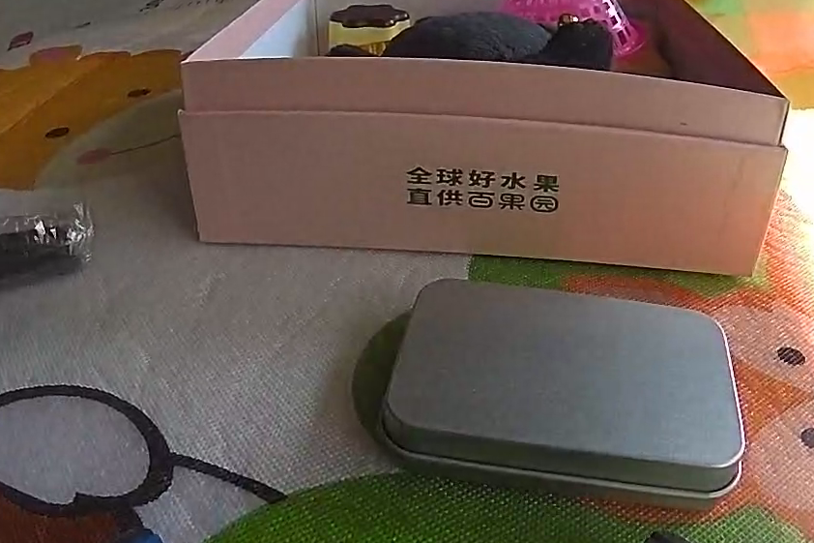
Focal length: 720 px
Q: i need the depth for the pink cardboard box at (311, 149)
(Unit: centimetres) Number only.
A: 23.0
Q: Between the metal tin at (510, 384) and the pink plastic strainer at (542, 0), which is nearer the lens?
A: metal tin
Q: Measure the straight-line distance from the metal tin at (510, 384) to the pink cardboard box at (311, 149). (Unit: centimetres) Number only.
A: 11.0
